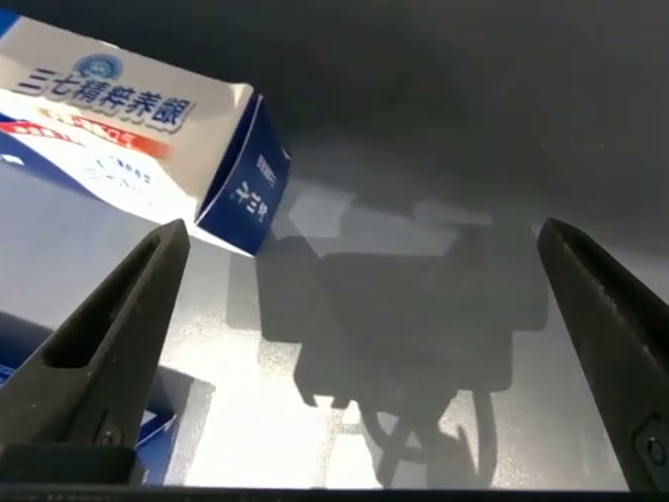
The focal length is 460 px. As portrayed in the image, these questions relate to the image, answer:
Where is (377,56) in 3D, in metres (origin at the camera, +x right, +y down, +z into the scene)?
(0.017, -0.079, 0.183)

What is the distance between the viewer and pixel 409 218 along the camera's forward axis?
175 millimetres

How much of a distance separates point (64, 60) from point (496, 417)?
0.18m

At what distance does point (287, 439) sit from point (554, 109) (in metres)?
0.16

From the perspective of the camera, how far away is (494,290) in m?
0.17

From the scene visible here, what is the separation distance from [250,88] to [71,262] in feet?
0.37

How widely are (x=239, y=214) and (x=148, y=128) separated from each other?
0.125 ft

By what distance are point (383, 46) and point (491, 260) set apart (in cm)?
9.6

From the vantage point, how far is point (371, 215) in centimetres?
17.6

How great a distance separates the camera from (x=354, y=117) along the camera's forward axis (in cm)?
18.1

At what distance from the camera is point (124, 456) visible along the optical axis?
60 millimetres

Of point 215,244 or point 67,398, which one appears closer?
point 67,398

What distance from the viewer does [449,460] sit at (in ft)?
0.54

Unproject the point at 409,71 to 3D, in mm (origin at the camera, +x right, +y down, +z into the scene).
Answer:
(30, -73, 182)

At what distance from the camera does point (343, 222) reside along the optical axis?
6.94 inches

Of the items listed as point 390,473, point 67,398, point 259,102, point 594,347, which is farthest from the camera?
point 390,473

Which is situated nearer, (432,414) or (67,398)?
(67,398)

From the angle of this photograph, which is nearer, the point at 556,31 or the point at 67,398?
the point at 67,398

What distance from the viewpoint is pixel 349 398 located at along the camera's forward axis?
0.553 feet

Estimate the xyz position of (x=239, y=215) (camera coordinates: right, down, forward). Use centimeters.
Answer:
(-3.1, -1.1, 14.4)

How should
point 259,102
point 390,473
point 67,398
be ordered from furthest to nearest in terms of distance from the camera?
point 390,473, point 259,102, point 67,398

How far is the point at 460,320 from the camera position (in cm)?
17.0

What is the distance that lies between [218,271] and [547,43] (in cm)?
15.9
